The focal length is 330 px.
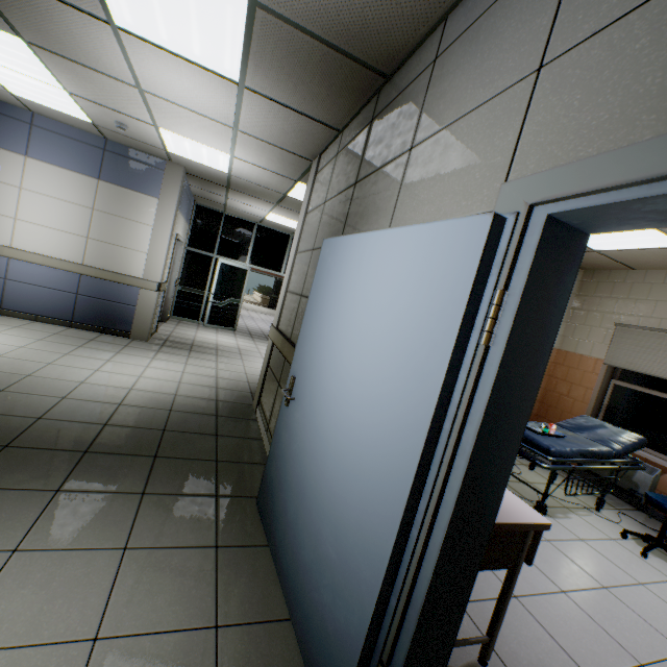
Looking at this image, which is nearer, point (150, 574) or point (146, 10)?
point (150, 574)

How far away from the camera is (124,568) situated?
1772mm

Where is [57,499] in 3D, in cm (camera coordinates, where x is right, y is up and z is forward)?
(-174, -105, 210)

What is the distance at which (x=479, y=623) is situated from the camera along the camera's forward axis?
2.02 m

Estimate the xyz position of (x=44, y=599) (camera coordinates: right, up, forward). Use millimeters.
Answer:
(-1322, -1217, 1524)

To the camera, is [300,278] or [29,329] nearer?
[300,278]

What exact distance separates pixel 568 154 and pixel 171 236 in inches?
261

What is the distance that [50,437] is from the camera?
2705 mm

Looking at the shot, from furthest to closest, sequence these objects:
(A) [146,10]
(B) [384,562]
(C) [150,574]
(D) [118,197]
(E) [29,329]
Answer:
(D) [118,197]
(E) [29,329]
(A) [146,10]
(C) [150,574]
(B) [384,562]

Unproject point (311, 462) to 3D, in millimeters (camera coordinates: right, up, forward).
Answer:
(-124, -712, 1844)

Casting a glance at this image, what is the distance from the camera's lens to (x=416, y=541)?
1160 millimetres

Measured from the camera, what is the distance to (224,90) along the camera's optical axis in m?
3.13

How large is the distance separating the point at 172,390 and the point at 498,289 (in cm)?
427

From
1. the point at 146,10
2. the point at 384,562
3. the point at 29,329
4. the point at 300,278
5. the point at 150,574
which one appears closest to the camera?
the point at 384,562

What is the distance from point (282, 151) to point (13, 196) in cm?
465

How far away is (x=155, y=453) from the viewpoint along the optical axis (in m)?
2.86

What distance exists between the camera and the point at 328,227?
10.1 feet

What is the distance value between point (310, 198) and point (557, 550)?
14.4ft

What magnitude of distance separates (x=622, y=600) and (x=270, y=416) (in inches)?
130

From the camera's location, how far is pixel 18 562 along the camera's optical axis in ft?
5.44

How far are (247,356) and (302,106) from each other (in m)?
5.17

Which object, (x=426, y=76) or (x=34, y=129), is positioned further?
(x=34, y=129)

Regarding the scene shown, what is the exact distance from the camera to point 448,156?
1531 millimetres
